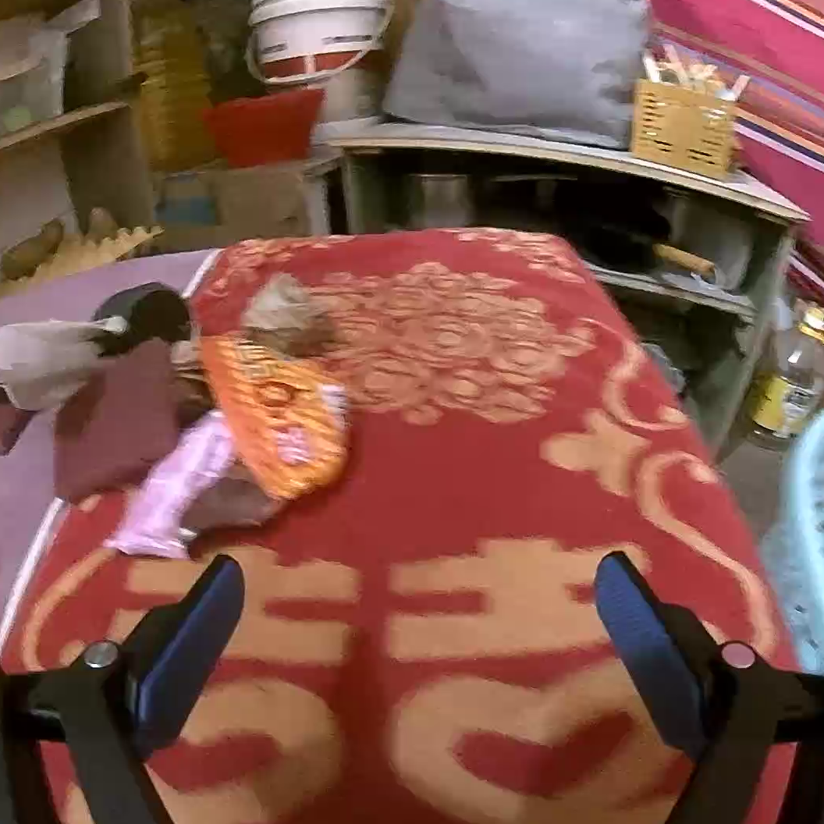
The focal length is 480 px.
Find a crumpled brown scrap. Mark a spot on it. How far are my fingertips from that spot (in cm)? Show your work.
Where the fingertips would meet: pixel (421, 553), depth ≈ 12.9 cm
Crumpled brown scrap: pixel (282, 303), depth ≈ 27.2 cm
Ahead = object depth - fingertip depth = 27.2 - 12.9 = 14.3 cm
Right of the fingertips ≈ -8.1 cm
Down from the fingertips ≈ -10.6 cm
Total distance = √(ahead² + right² + down²) = √(14.3² + (-8.1)² + (-10.6)²) = 19.6 cm
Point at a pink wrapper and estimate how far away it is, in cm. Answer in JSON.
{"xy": [182, 482], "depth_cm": 18.3}
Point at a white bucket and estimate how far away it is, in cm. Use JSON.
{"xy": [322, 25], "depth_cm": 68.8}
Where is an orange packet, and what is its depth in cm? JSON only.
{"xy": [278, 415], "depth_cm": 20.6}
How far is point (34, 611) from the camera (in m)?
0.153
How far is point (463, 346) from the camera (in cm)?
29.4
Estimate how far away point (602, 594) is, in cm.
10.6
